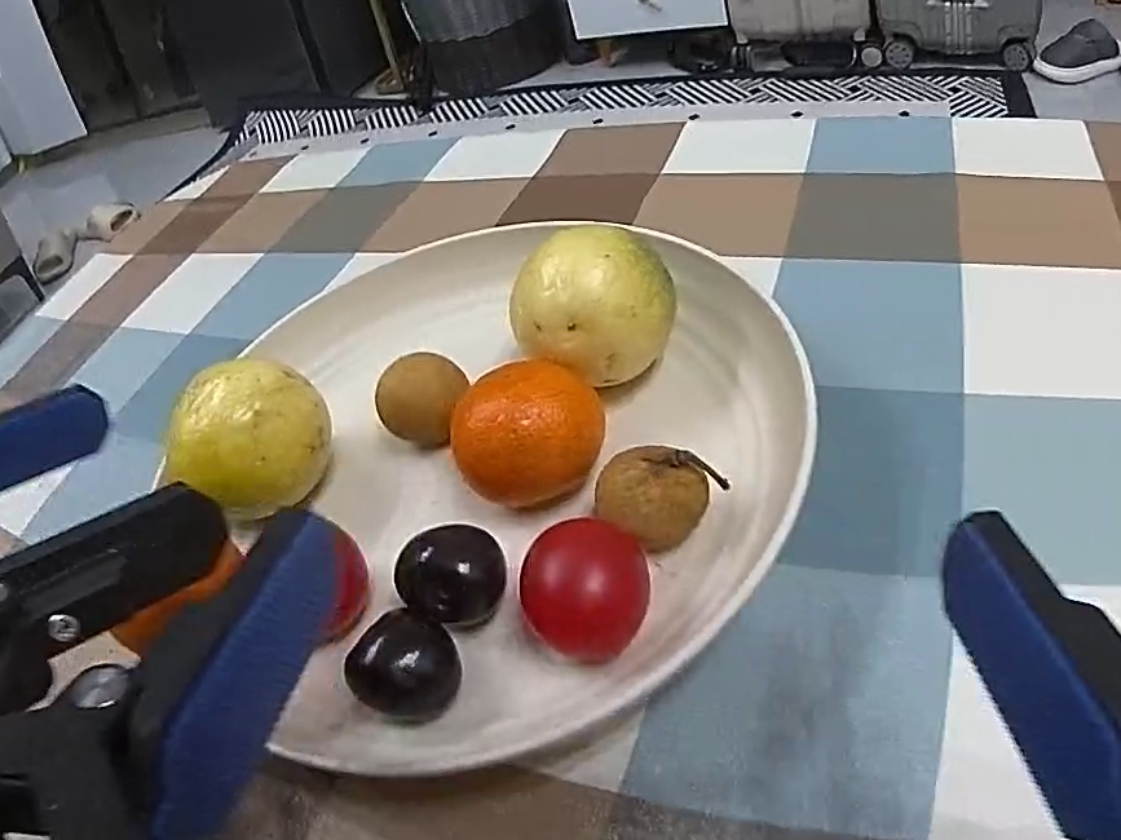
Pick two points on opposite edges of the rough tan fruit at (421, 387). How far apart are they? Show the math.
Real span ≈ 2.9 cm
Opposite edges: (402, 438), (434, 353)
Span in pixels = √((434 - 402)² + (438 - 353)²) = 91 px
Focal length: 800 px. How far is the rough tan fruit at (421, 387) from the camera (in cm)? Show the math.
Depth = focal length × real span / span in pixels = 800 × 2.9 / 91 = 25.5 cm
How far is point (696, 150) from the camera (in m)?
0.40
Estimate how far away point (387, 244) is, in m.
0.38
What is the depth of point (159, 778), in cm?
5.4
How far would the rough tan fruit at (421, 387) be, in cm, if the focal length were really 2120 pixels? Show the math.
Depth = focal length × real span / span in pixels = 2120 × 2.9 / 91 = 67.6 cm
